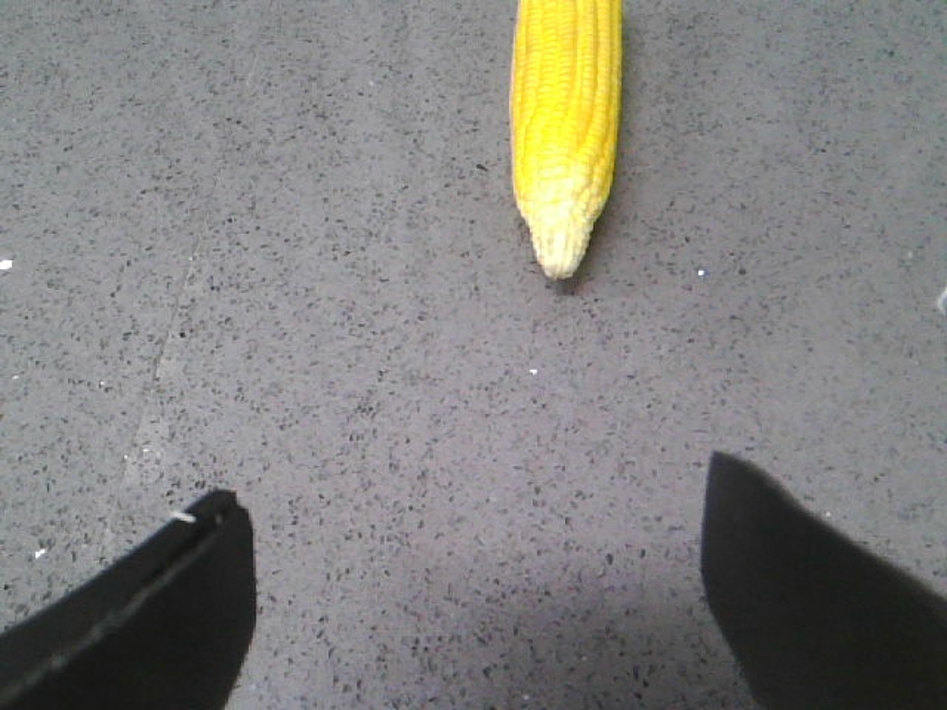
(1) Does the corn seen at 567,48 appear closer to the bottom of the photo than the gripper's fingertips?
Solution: no
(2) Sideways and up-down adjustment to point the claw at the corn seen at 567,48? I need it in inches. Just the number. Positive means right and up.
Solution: 1.5, 3.0
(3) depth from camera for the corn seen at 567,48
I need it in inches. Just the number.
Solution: 12.8
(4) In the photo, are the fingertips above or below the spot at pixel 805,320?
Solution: below
